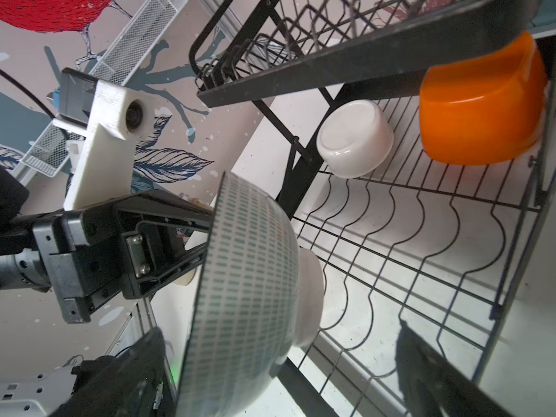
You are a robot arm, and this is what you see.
[request] In this gripper-camera shot, is the white bowl near <355, 138> positioned within 500 millimeters of the fingertips, measured point to point? Return a boolean.
[reply] True
[request] Against the orange bowl near <482, 96>, is the white bowl near <355, 138> farther from or nearer to the camera? Reply farther or closer.
[reply] Farther.
[request] Answer right or left: which side of the gripper is the orange bowl near <482, 96> on in the image?
[reply] Right.
